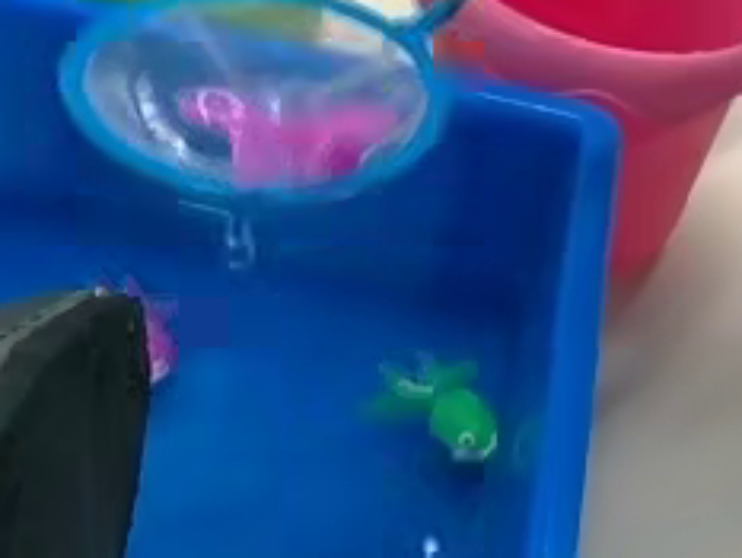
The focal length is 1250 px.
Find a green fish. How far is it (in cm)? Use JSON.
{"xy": [437, 390], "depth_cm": 33.2}
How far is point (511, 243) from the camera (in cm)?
33.7
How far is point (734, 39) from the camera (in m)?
0.37
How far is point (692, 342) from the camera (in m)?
0.39
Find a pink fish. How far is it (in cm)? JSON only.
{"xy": [275, 151], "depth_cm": 25.2}
